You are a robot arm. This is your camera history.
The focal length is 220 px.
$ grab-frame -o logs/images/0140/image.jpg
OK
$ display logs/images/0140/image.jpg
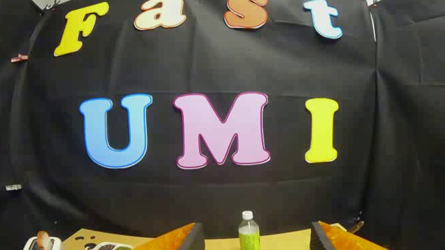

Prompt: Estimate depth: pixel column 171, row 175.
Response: Depth: 845 mm.

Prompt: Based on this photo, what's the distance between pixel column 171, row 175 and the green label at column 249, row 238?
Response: About 421 mm apart.

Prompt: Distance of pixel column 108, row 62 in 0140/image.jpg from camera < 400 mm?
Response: No

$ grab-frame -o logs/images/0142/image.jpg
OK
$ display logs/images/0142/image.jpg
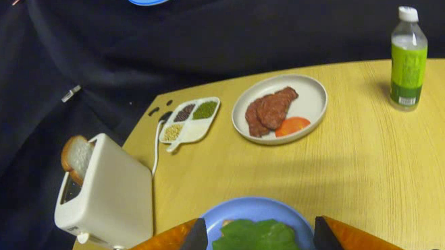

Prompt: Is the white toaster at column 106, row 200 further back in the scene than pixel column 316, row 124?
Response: No

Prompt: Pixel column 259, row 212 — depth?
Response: Approximately 300 mm.

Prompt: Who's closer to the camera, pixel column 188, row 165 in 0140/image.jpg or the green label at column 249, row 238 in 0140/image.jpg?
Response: Going with the green label at column 249, row 238 in 0140/image.jpg.

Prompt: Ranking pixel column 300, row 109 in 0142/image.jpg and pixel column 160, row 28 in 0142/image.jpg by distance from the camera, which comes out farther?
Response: Farther: pixel column 160, row 28 in 0142/image.jpg

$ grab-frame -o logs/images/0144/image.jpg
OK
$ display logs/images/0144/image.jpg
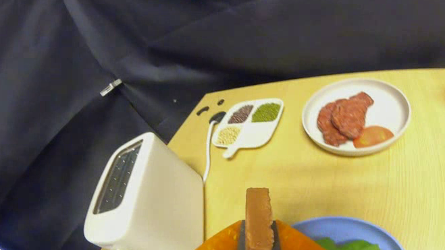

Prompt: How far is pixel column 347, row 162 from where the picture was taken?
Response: That's 305 mm.

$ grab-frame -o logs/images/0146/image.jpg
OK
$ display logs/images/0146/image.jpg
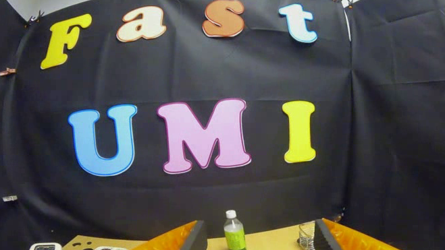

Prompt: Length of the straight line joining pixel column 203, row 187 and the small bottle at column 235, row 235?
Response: They're about 329 mm apart.

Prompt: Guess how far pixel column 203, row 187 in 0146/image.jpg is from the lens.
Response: It's about 902 mm away.

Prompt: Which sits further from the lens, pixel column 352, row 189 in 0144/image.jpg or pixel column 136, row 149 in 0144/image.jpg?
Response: The more distant is pixel column 136, row 149 in 0144/image.jpg.

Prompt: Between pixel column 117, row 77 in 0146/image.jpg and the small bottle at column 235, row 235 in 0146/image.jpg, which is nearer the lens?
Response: The small bottle at column 235, row 235 in 0146/image.jpg is the nearer one.

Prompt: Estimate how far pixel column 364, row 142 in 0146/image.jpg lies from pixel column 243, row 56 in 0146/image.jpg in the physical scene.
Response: I'd say 792 mm.

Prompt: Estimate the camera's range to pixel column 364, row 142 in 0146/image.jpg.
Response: The camera is 965 mm from pixel column 364, row 142 in 0146/image.jpg.

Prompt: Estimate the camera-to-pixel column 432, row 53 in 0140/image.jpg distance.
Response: Around 616 mm.

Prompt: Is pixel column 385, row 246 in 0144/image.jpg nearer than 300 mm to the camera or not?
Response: Yes

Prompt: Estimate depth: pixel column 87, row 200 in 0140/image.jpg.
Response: Looks like 830 mm.

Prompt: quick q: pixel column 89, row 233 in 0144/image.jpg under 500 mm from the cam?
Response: Yes

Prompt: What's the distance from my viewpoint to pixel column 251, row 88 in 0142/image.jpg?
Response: Estimated at 534 mm.

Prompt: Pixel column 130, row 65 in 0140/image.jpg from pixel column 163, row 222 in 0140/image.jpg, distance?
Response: Approximately 775 mm.

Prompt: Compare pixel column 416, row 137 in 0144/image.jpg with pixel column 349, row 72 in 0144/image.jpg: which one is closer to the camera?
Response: It's pixel column 416, row 137 in 0144/image.jpg.

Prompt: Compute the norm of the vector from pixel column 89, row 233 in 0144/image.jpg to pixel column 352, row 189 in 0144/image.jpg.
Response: Around 381 mm.

